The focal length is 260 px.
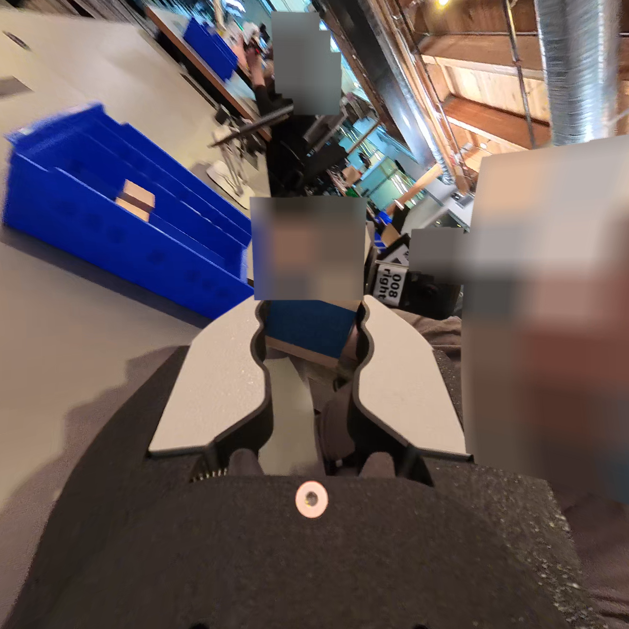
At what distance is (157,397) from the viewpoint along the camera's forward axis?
0.07m

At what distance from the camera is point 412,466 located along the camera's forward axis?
63 mm

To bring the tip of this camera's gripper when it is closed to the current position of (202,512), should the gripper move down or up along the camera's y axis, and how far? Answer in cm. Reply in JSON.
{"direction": "down", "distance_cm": 4.3}

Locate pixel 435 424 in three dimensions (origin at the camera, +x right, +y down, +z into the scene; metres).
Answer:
(0.031, 0.028, 0.068)

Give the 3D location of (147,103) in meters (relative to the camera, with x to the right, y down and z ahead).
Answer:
(-0.514, -0.652, 0.815)

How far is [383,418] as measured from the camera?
2.71 inches

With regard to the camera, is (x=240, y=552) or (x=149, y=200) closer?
(x=240, y=552)

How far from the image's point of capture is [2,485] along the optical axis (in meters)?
0.18

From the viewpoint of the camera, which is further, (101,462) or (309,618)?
(101,462)

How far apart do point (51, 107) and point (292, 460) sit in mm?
690

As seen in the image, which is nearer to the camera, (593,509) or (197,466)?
(197,466)

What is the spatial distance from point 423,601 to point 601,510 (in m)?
0.38

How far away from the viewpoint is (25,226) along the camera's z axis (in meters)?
0.28

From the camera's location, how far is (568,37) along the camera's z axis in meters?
1.86

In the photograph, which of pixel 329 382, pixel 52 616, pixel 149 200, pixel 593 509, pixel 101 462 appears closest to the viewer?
pixel 52 616

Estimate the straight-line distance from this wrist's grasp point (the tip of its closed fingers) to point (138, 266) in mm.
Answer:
297

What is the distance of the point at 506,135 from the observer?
161.09 inches

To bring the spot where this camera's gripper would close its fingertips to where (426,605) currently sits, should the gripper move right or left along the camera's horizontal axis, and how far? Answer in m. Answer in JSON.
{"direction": "right", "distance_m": 0.017}

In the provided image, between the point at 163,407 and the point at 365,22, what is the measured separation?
6.63m

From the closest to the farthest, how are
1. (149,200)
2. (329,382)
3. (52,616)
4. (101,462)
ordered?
(52,616) → (101,462) → (149,200) → (329,382)

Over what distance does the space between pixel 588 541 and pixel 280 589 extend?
14.96 inches

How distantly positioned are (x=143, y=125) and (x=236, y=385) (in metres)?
0.94

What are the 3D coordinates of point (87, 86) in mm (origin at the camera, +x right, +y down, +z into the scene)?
(-532, -535, 620)

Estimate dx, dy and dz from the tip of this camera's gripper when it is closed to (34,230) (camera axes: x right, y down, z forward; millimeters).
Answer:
(-304, -84, 143)

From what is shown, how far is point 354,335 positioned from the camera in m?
0.51

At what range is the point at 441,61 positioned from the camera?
13.680 ft
